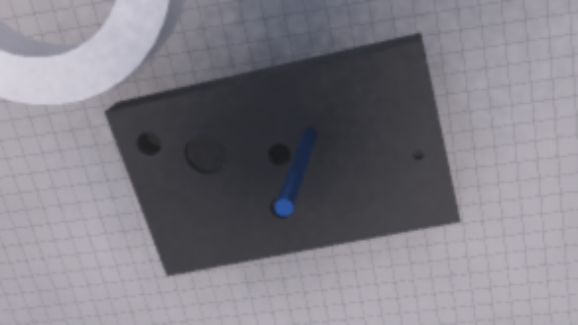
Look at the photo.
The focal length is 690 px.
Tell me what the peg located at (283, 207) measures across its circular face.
0.6 cm.
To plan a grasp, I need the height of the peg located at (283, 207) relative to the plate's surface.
7.0 cm.
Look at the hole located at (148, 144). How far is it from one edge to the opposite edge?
1.0 cm.
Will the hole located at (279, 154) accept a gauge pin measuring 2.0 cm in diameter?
No.
